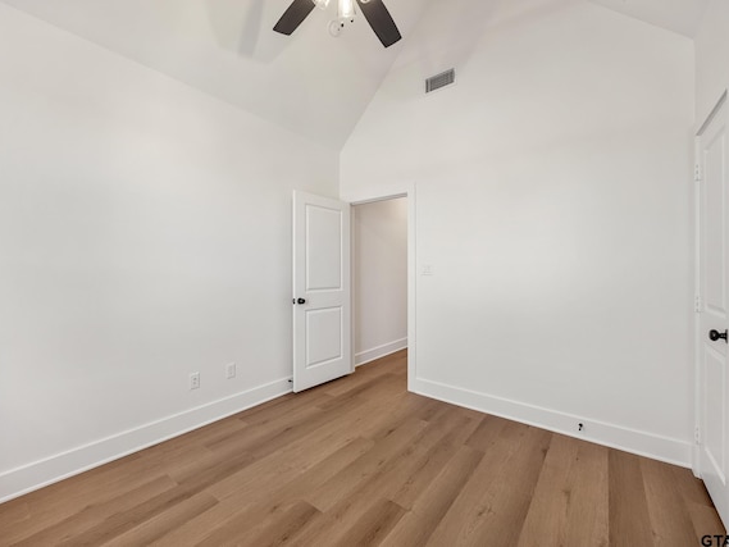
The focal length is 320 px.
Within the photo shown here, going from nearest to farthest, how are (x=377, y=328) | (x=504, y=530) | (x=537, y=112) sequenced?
(x=504, y=530), (x=537, y=112), (x=377, y=328)

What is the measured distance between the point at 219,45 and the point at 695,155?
131 inches

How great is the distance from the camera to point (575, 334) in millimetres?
2466

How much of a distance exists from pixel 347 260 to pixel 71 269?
2.48 meters

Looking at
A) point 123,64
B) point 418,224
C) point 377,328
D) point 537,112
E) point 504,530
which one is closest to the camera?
point 504,530

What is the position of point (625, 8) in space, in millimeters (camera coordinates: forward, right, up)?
(2167, 1737, 1769)

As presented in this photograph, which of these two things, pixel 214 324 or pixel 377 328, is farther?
pixel 377 328

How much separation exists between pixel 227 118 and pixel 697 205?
347cm

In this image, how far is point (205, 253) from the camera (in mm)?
2648

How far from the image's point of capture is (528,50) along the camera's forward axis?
2.66 metres

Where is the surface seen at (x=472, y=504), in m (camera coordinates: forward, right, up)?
(1.75, 0.58, -1.26)

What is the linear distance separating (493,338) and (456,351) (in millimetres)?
377

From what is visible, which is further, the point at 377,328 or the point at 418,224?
the point at 377,328

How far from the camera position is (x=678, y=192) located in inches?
83.4

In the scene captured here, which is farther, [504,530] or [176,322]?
[176,322]

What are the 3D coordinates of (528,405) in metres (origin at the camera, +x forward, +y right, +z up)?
(2.66, 1.35, -1.09)

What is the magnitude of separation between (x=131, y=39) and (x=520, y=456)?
3.89m

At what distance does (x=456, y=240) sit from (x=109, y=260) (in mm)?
2783

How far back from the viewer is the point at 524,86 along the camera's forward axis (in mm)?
2685

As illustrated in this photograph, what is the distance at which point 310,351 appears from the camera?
3.34m

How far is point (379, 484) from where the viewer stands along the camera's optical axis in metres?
1.88

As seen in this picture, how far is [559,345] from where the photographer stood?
2538 millimetres

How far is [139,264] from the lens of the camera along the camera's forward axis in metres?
2.26
